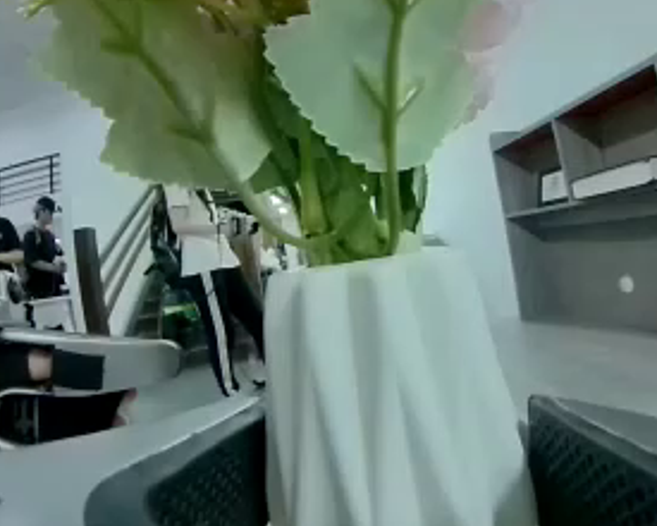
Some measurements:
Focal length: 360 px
[request] At what distance from the camera does the point at (259, 488) appear? [centimetres]
[reply] 8.1 cm
[request] Tell me if the point at (242, 178) is farther away than the white vase @ (400, 505). Write 1 for yes and 0 for no.
[reply] 1
[request] Please report the distance between the lens and the point at (381, 460). [centimetres]
[reply] 6.5 cm
[request] The point at (617, 369) is how far from the camera? [centimetres]
[reply] 54.0 cm
[request] Which of these is closer to the viewer: the point at (94, 312) or the point at (82, 180)?
[reply] The point at (94, 312)
[request] The point at (651, 257) — depth? [centimetres]
[reply] 61.2 cm
[request] Compute the norm of the vector from the white vase @ (400, 505) to the point at (242, 178). [centimetres]
[reply] 7.8 cm
